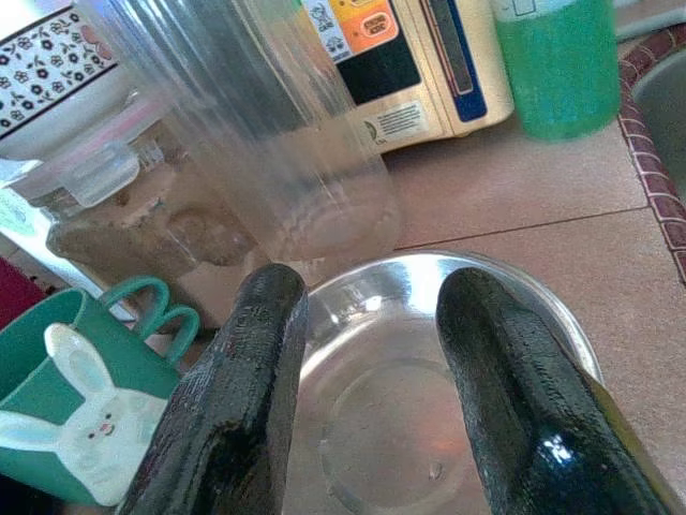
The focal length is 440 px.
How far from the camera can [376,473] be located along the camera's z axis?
0.552 feet

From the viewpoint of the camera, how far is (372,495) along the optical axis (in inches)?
6.39

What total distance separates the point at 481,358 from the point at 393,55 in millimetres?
240

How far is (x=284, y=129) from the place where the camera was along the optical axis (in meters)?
0.219

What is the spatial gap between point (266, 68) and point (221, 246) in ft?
0.333

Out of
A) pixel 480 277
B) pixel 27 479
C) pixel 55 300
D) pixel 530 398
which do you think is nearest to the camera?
pixel 530 398

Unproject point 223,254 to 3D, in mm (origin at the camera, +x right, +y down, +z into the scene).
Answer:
(-72, -3, 252)

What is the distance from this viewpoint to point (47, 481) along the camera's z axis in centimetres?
18.7

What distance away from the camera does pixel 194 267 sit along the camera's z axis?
0.245 meters

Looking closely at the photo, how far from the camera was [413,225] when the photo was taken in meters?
0.280

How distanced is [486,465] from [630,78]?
0.327 metres

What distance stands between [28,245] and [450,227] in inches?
11.67

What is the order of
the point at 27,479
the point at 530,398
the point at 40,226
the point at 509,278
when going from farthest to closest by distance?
1. the point at 40,226
2. the point at 27,479
3. the point at 509,278
4. the point at 530,398

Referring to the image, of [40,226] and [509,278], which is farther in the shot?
[40,226]

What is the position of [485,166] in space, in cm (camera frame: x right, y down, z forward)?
(9.4, -6.3, 29.0)

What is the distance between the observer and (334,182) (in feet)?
0.794

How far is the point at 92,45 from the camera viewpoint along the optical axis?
20.4 cm

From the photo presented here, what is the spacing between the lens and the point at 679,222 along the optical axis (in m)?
0.197

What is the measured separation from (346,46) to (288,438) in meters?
0.257

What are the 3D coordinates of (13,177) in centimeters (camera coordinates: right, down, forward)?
(-17.8, -4.4, 22.8)

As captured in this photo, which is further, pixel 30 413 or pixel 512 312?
pixel 30 413

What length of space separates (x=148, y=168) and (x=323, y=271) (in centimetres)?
11.1

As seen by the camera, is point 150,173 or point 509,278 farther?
point 150,173
